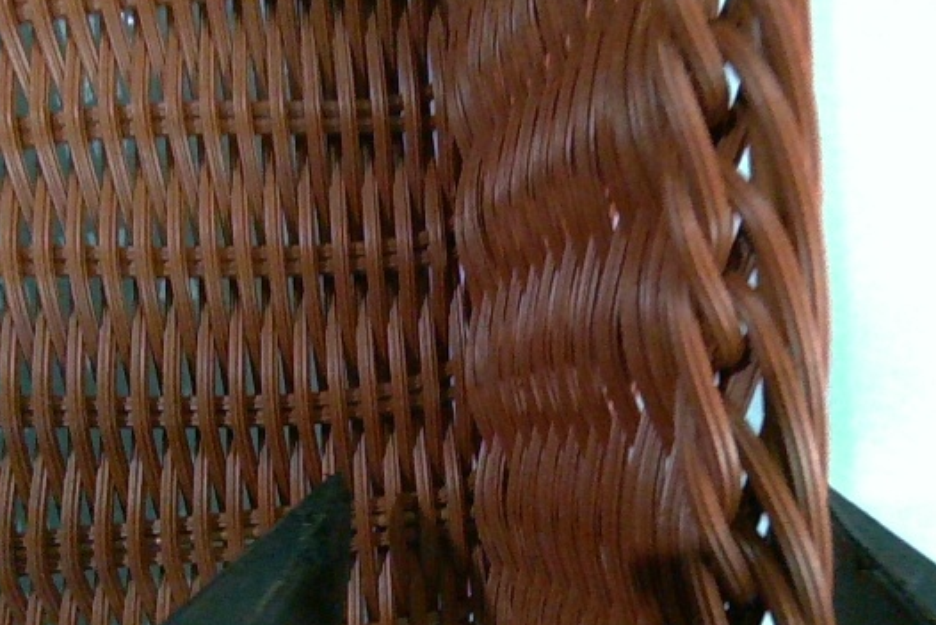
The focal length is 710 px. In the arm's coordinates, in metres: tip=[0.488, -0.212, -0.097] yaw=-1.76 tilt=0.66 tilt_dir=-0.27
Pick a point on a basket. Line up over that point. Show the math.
Basket: pixel (419, 200)
Going straight down, the gripper lands at: (575, 500)
Error right in the image ≈ -0.026 m
Error up in the image ≈ 0.052 m
Image right, in the arm's axes = (cos(yaw), sin(yaw)) = (cos(-1.76), sin(-1.76)) = (-0.188, -0.982)
Image up, in the arm's axes = (-sin(yaw), cos(yaw)) = (0.982, -0.188)
Move = error right · image right + error up · image up = -0.026 · (-0.188, -0.982) + 0.052 · (0.982, -0.188) = (0.056, 0.016) m
New position = tip + move = (0.488, -0.212) + (0.056, 0.016) = (0.544, -0.196) m
Length of the move = √(0.056² + 0.016²) = 0.058 m
Already lined up (within 0.02 m)? 0.058 ≥ 0.02, so no
